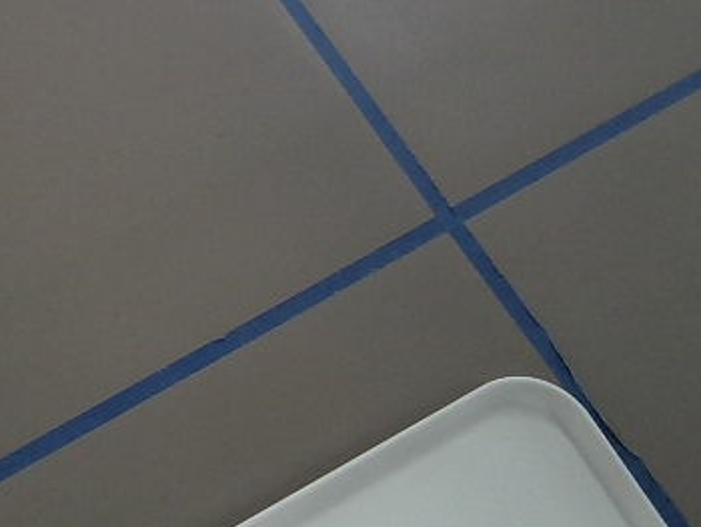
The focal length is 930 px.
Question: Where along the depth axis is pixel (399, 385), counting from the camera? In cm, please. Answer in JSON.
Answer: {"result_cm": 45.3}

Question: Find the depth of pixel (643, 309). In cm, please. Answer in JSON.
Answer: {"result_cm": 47.8}

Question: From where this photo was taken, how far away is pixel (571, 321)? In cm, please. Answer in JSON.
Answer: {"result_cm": 47.3}

